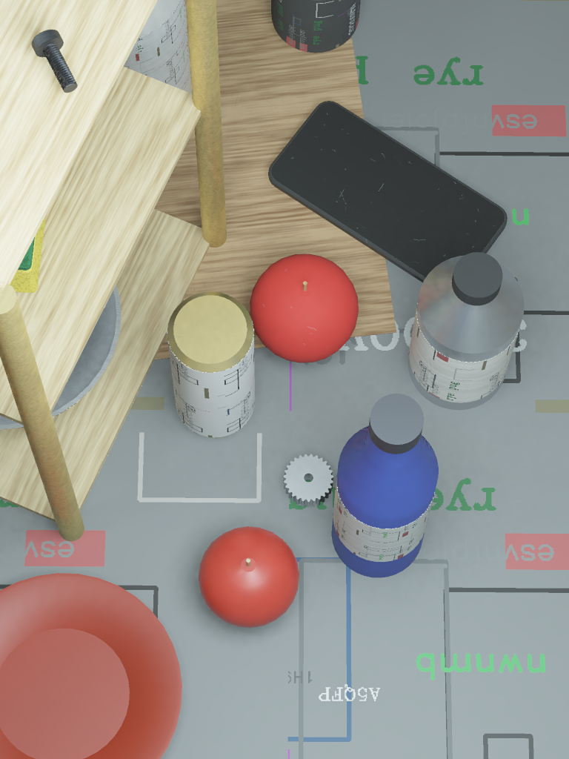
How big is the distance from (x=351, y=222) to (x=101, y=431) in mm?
225

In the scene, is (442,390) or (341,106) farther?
(341,106)

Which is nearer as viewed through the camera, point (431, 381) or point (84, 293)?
point (84, 293)

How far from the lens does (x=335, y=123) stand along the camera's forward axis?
1.494m

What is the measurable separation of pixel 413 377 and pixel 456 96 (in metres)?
0.217

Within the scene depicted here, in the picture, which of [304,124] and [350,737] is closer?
[350,737]

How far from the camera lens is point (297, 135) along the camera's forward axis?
4.891ft

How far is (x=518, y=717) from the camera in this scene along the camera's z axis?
136.1 centimetres

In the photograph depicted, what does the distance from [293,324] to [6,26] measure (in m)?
0.372

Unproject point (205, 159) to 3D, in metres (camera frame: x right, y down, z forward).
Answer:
(-0.049, -0.138, 1.342)

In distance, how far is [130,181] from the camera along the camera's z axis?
1.264 meters

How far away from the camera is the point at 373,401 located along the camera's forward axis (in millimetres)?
1433

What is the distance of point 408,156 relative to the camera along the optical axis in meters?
1.486

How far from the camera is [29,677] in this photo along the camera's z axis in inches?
53.68

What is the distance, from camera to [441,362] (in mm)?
1359

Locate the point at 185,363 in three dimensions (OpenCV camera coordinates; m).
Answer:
(-0.060, -0.010, 1.302)

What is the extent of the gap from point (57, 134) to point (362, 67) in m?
0.504
